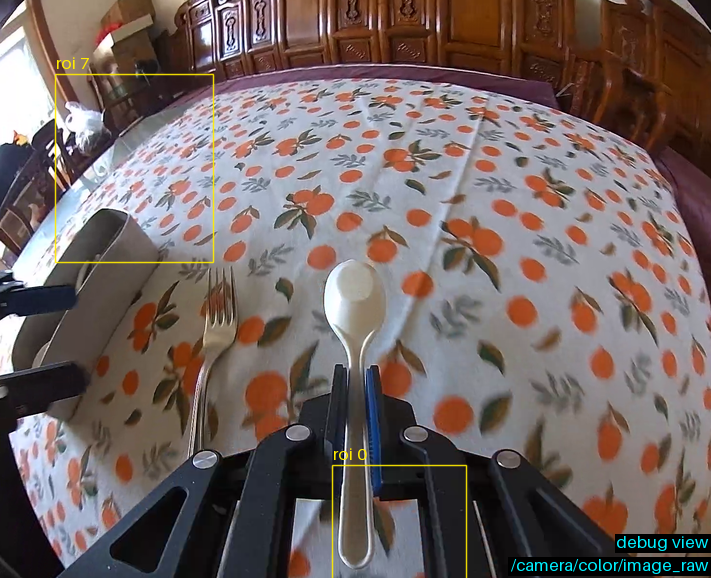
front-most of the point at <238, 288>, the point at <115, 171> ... point at <238, 288>
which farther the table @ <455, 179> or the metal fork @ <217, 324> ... table
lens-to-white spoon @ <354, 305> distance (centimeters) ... 14.0
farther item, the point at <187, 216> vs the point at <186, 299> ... point at <187, 216>
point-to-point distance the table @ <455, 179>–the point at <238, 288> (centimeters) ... 20.2
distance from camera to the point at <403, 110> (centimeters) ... 34.0
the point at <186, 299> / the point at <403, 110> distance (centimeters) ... 33.9
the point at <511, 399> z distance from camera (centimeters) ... 13.7
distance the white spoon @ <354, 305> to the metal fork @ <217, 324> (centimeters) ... 10.8
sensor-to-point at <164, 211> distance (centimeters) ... 29.3
